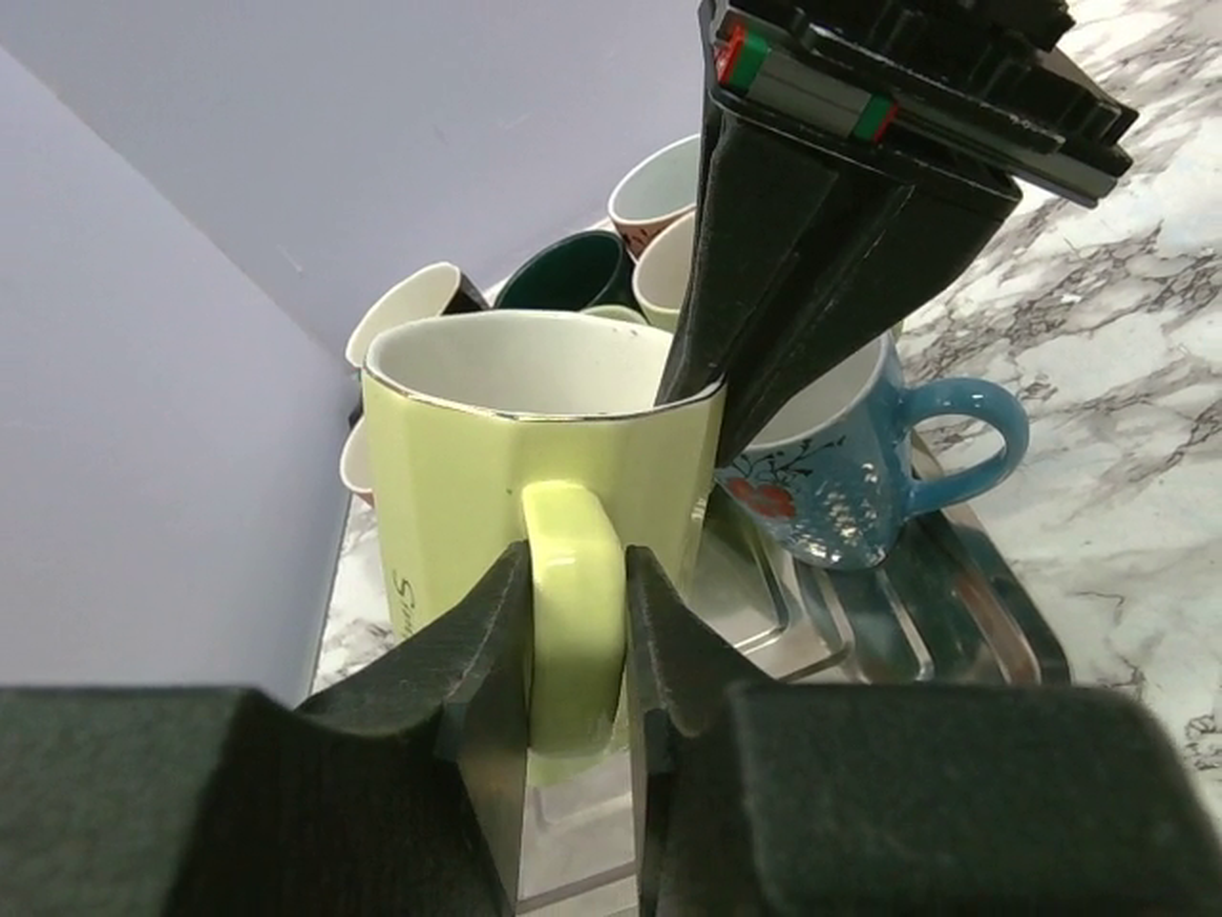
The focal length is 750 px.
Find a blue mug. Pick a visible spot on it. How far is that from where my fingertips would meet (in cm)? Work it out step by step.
Where the fingertips would meet: pixel (583, 562), depth ≈ 14.9 cm
Blue mug: pixel (860, 469), depth ≈ 25.8 cm
Ahead = object depth - fingertip depth = 25.8 - 14.9 = 10.9 cm
Right of the fingertips ≈ 9.0 cm
Down from the fingertips ≈ -1.8 cm
Straight-line distance = √(ahead² + right² + down²) = √(10.9² + 9.0² + (-1.8)²) = 14.2 cm
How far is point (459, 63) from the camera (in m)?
0.561
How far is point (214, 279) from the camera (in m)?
0.609
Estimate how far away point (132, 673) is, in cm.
40.6
